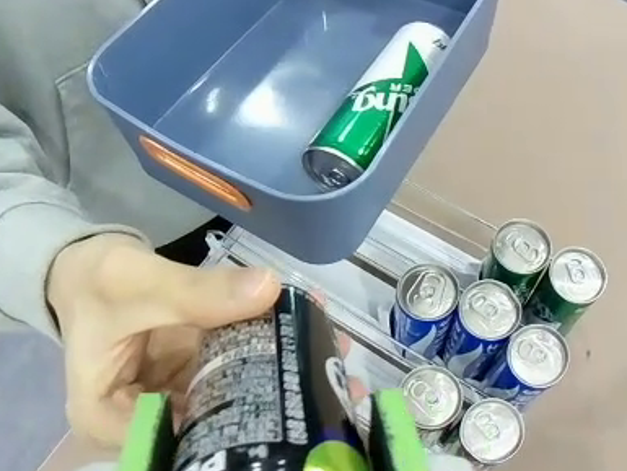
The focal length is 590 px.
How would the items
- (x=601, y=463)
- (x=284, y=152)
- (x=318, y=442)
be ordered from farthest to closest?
(x=601, y=463)
(x=284, y=152)
(x=318, y=442)

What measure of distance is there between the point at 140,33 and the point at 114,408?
0.824ft

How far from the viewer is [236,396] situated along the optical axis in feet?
0.426

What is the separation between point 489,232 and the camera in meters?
0.641

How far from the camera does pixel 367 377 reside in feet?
1.895

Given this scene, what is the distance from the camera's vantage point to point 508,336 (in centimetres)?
44.9

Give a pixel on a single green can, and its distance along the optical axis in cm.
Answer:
[378,103], 34.8 cm

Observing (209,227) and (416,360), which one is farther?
(209,227)

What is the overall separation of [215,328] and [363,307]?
1.457 ft

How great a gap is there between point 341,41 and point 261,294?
31.8cm

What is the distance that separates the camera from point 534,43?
30.30 inches

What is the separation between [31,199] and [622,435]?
57.3 centimetres

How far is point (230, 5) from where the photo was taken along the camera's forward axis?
0.428m

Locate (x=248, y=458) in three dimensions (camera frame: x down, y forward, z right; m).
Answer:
(0.043, 0.107, -0.012)

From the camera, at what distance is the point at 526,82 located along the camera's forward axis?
0.737m

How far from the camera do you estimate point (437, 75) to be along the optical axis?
32.8 centimetres

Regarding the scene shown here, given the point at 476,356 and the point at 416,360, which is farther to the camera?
the point at 416,360

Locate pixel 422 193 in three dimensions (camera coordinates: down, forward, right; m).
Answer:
(-0.049, 0.674, 0.127)
